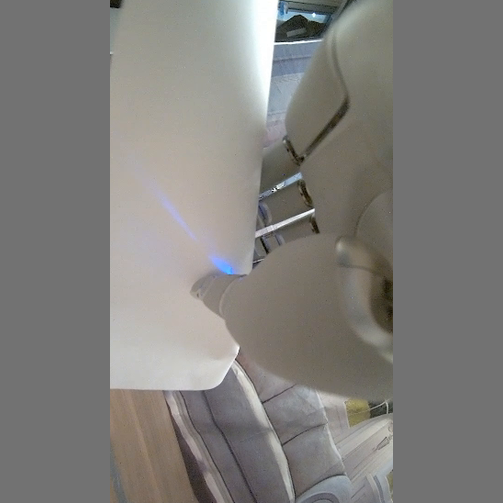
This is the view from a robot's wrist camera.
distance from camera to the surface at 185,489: 18.9in
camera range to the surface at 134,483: 11.7in
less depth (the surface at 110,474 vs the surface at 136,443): The surface at 110,474
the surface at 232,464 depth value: 22.6in
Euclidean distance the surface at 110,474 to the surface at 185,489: 14.3in
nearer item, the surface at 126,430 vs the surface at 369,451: The surface at 126,430
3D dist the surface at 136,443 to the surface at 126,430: 1.6in
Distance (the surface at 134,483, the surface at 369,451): 29.1in
